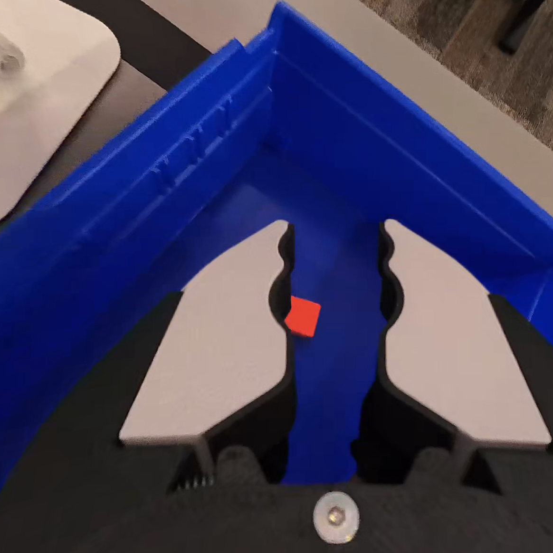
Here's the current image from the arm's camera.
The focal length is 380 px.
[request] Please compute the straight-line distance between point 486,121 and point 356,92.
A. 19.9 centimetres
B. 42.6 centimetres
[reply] A. 19.9 centimetres
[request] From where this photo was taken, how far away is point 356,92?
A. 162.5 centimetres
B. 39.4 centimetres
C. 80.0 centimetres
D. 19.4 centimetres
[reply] D. 19.4 centimetres
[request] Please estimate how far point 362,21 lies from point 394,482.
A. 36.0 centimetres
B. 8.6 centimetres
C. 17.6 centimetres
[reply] A. 36.0 centimetres
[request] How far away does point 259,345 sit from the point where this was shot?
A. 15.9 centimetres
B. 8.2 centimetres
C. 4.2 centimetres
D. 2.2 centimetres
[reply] B. 8.2 centimetres
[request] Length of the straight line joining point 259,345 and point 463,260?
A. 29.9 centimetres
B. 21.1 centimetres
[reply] B. 21.1 centimetres
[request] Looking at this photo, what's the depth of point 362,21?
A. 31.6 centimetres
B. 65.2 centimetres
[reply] A. 31.6 centimetres
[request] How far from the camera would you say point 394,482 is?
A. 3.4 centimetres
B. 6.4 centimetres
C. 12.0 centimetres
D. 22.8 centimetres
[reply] D. 22.8 centimetres
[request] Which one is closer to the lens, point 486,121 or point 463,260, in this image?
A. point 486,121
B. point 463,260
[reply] B. point 463,260
